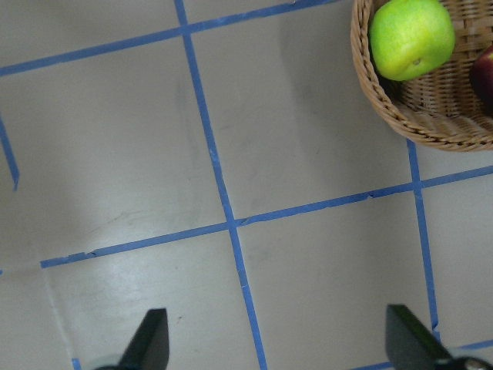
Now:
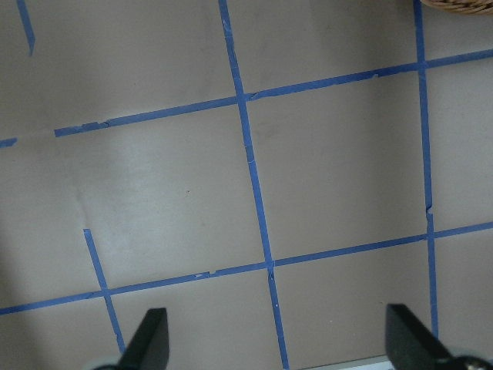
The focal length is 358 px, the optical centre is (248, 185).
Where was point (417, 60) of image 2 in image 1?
[412, 180]
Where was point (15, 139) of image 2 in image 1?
[1, 272]
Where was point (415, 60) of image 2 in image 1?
[410, 180]
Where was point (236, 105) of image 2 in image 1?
[226, 231]
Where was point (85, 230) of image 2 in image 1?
[73, 359]
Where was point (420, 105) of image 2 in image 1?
[418, 223]
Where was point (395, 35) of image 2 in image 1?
[387, 157]
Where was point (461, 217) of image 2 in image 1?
[469, 333]
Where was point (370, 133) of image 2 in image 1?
[368, 254]
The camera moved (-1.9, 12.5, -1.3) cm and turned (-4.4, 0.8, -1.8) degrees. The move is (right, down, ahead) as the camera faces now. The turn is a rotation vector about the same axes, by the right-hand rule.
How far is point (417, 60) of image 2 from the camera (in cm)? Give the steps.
In image 1: (412, 180)
Lens distortion: small
Corrected for the turn = (412, 180) rotated by (4.4, -0.8, 1.8) degrees = (407, 158)
Shift in y = 158 - 60 = 98 px
Pixels from centre = 158 - 185 = -27 px
Depth = (focal length × move down - pixels from centre × move ahead) / shift = (358 × 12.5 - (-27) × (-1.3)) / 98 = (4475 - 35.1) / 98 = 4439.9 / 98 = 45.3 cm
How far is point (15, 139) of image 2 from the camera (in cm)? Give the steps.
In image 1: (1, 272)
Lens distortion: small
Corrected for the turn = (1, 272) rotated by (4.4, -0.8, 1.8) degrees = (-5, 236)
Shift in y = 236 - 139 = 97 px
Pixels from centre = 236 - 185 = 51 px
Depth = (focal length × move down - pixels from centre × move ahead) / shift = (358 × 12.5 - 51 × (-1.3)) / 97 = (4475 - (-66.3)) / 97 = 4541.3 / 97 = 46.8 cm
